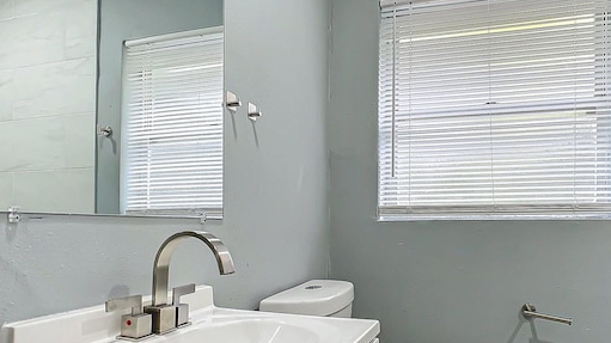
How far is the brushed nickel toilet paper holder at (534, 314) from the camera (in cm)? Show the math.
Endpoints: (521, 307), (571, 325)
Real size ≈ 20.2 cm
Size in the image = √((571 - 521)² + (325 - 307)²) = 53 px
Focal length ≈ 460 px
Distance = focal length · real size / size in the image = 460 · 20.2 / 53 = 175.3 cm
